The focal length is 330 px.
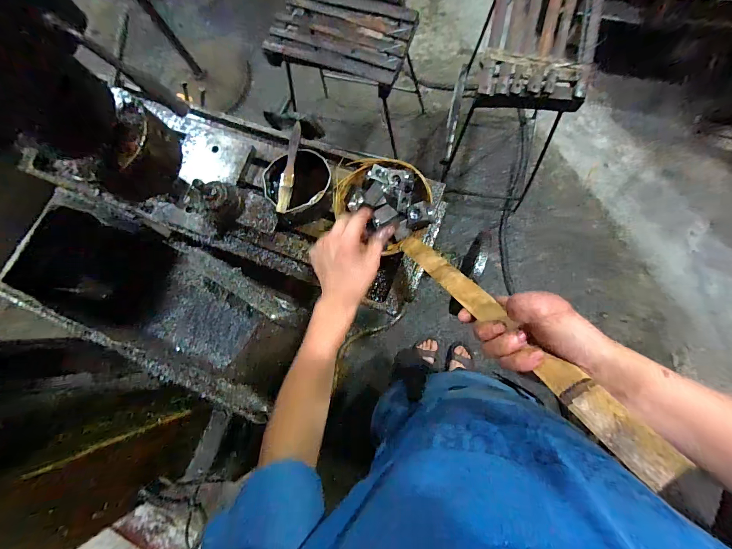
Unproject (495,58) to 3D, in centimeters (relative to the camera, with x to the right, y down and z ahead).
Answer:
(31.2, -52.0, 80.1)

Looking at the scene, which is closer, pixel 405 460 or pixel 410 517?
pixel 410 517

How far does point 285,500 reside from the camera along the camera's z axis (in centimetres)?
30.2

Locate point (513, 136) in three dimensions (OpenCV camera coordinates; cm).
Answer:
(64.5, -60.3, 145.8)

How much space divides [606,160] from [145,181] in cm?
167.4

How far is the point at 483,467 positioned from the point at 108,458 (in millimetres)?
515

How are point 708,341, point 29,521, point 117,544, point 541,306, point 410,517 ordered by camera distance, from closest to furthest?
point 410,517
point 541,306
point 29,521
point 117,544
point 708,341

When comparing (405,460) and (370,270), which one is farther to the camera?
(370,270)

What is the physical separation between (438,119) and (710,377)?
58.97 inches

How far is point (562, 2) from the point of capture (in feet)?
2.59

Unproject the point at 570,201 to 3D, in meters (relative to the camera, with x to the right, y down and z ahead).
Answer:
(0.849, -0.303, 1.379)

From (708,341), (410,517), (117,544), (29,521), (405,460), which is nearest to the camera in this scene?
(410,517)

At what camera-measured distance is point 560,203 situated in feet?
4.57

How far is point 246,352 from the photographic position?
544 millimetres

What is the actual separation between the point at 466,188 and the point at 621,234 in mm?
643

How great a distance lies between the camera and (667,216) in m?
1.36

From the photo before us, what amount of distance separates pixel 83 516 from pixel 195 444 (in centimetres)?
20.9

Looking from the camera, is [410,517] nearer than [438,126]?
Yes

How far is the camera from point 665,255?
128.7cm

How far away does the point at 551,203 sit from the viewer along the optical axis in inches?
54.93

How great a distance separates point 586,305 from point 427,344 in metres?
0.70

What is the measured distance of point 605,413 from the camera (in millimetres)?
230

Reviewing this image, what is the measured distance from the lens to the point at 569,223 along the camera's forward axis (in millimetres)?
1391
